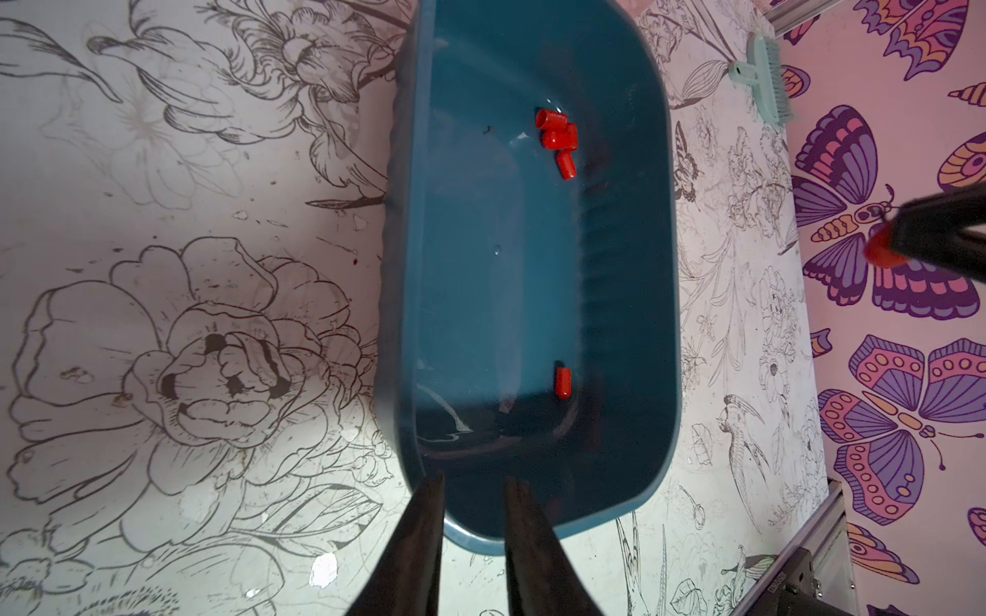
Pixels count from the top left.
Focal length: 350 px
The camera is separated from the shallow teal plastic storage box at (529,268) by 8.6 inches.
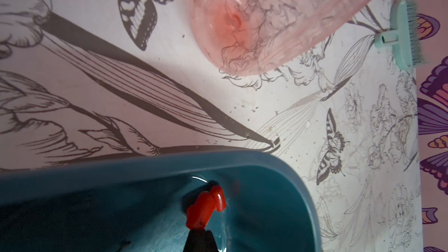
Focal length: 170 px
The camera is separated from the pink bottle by 5.5 inches.
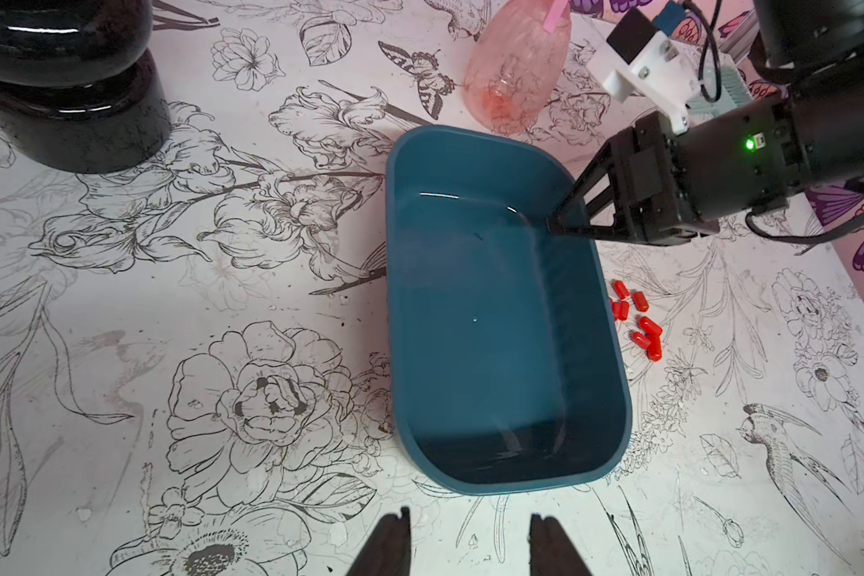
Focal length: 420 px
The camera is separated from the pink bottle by 13.5 inches.
